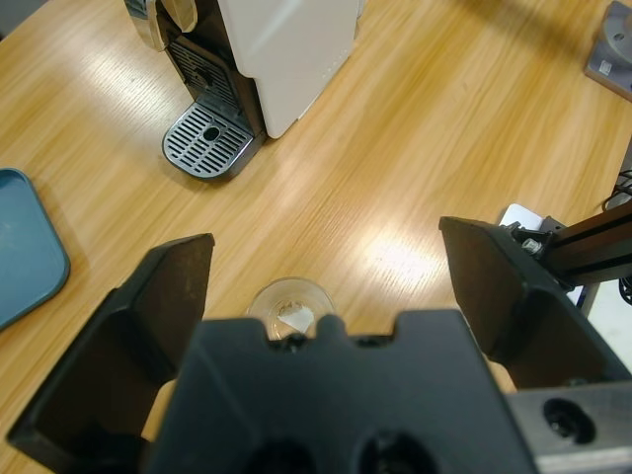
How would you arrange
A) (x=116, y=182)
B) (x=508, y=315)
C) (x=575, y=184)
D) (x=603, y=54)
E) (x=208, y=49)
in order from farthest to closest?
(x=603, y=54) > (x=575, y=184) > (x=116, y=182) > (x=208, y=49) > (x=508, y=315)

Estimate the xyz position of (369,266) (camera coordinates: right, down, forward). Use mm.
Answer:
(52, 11, 325)

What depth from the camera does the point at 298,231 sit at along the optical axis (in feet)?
1.085

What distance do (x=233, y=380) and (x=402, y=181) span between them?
341 mm

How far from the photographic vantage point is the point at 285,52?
0.868 ft

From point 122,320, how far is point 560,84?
1.843ft

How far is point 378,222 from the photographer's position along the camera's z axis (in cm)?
33.8

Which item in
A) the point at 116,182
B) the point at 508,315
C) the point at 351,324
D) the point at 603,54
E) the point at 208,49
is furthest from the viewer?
the point at 603,54

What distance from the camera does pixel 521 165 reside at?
1.194 feet

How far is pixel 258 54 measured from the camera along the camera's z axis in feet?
0.774

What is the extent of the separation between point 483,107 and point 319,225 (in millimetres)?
272

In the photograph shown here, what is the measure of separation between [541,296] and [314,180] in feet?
0.985

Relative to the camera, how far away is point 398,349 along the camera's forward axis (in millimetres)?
52

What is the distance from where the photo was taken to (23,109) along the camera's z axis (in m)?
0.351

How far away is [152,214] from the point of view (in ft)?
1.074

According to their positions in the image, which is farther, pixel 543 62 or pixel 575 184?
pixel 543 62

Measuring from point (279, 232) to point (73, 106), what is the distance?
12.06 inches

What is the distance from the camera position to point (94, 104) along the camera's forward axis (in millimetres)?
357

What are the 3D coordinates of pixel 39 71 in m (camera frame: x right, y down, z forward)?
(-0.369, -0.241, 0.365)

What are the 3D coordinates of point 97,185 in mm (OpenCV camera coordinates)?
(-257, -81, 332)

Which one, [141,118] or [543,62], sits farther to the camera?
[543,62]

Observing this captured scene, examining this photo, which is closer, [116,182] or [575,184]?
[116,182]

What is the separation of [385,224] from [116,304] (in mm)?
296
